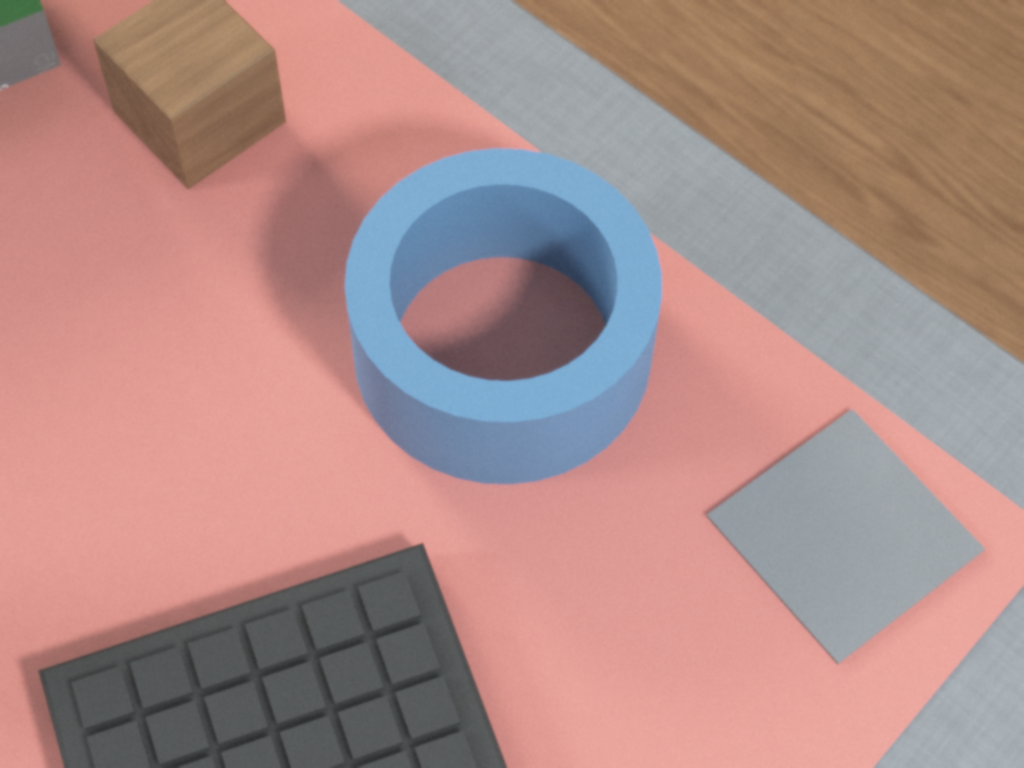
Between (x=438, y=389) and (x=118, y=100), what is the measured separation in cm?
18.5

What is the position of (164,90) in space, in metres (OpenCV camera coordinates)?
(-0.122, -0.103, 0.694)

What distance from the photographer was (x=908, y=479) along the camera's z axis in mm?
676

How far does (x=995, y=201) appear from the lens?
1.73 m

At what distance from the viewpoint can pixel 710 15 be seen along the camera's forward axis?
5.970 feet

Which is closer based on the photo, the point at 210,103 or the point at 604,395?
the point at 604,395

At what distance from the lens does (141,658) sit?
0.63 m

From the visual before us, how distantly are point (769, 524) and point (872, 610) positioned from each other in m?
0.04

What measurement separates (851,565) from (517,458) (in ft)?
0.39

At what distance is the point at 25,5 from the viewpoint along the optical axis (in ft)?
2.35

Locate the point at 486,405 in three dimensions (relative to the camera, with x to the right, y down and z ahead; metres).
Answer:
(-0.008, 0.007, 0.636)

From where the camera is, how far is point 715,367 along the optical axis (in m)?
0.70

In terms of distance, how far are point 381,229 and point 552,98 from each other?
11.8 cm

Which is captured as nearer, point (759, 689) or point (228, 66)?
point (759, 689)

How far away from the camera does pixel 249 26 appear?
70.7 cm

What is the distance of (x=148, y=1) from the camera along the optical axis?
30.31 inches

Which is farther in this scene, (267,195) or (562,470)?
(267,195)
